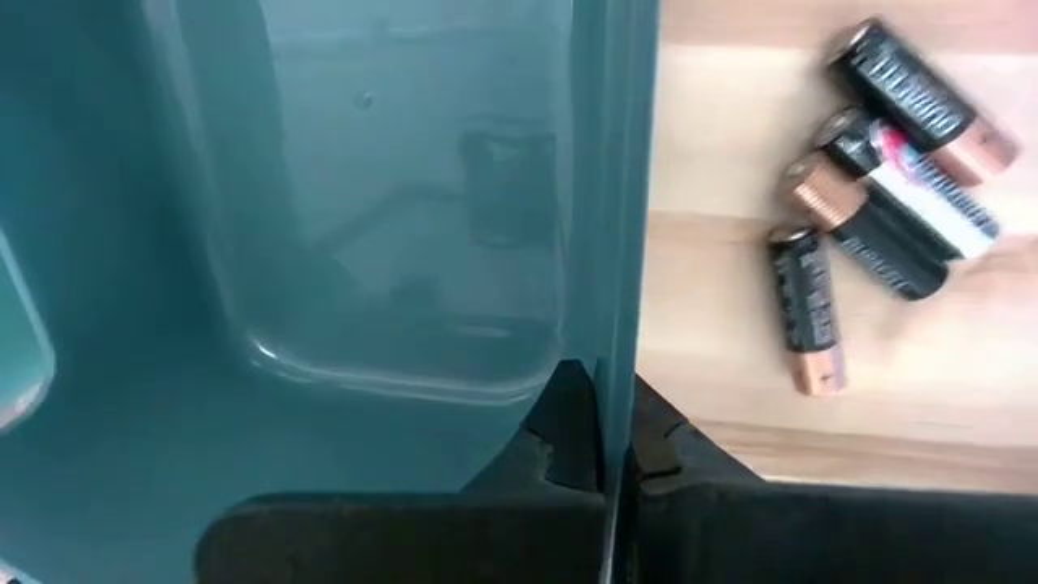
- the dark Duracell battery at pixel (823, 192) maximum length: 0.05 metres
